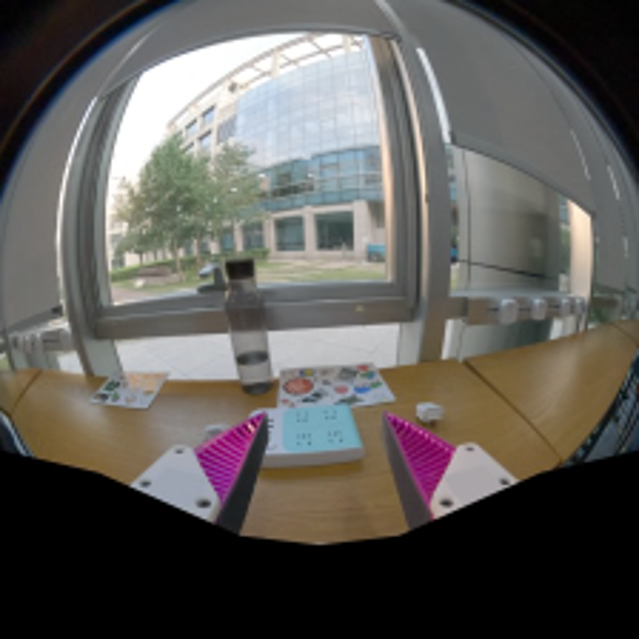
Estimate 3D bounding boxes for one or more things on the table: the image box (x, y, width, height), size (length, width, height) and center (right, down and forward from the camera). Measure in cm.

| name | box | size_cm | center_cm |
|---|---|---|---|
| white blue power strip | [251, 405, 114, 63] | [14.3, 9.2, 3.2] | [-1.7, 16.8, 32.6] |

